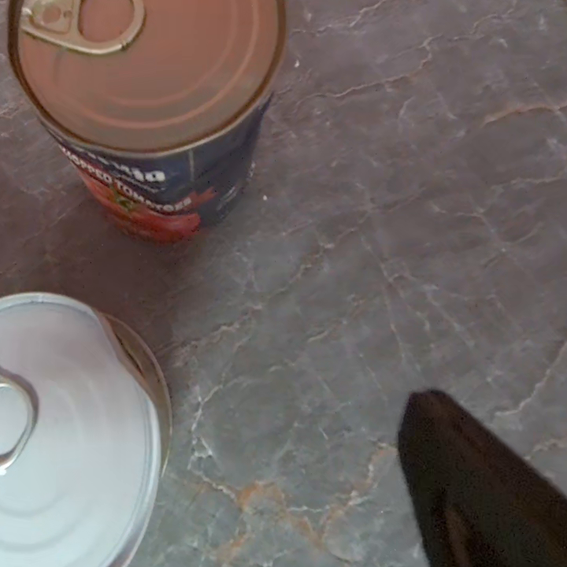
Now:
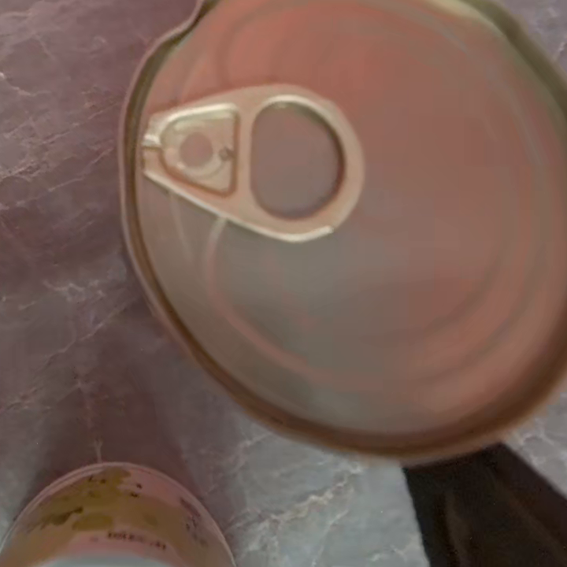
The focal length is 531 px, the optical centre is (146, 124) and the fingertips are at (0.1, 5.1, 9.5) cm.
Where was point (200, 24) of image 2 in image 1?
out of view
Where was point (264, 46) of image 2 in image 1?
out of view
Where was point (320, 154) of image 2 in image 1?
[122, 9]
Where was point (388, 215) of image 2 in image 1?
[157, 35]
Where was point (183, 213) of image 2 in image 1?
[43, 48]
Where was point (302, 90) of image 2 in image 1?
out of view
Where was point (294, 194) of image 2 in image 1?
[104, 30]
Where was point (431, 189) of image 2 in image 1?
[184, 19]
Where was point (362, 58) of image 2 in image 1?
out of view
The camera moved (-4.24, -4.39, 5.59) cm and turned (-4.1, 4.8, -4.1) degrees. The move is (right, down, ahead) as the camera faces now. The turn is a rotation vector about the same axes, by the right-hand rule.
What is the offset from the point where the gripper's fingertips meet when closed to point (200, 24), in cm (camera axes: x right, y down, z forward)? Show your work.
Match in image 1: out of view, so can't triangulate
Estimated depth ≈ 8.8 cm
Right of the camera ≈ 0.9 cm
Down from the camera ≈ -1.5 cm
Offset = (right, down, depth) - fingertips = (0.9, -1.5, 8.8) - (0.1, 5.1, 9.5) = (0.8, -6.6, -0.7) cm
Between the fingers? no
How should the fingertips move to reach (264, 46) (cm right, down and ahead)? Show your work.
Match in image 1: out of view, so can't triangulate
Estimated depth ≈ 8.5 cm
Right of the camera = (x - centre x) * depth / focal length = (264 - 146) * 8.5 / 531 = 1.9 cm
Down from the camera = (y - centre y) * depth / focal length = (46 - 124) * 8.5 / 531 = -1.2 cm
Offset = (right, down, depth) - fingertips = (1.9, -1.2, 8.5) - (0.1, 5.1, 9.5) = (1.8, -6.3, -1.0) cm
Between the fingers? no
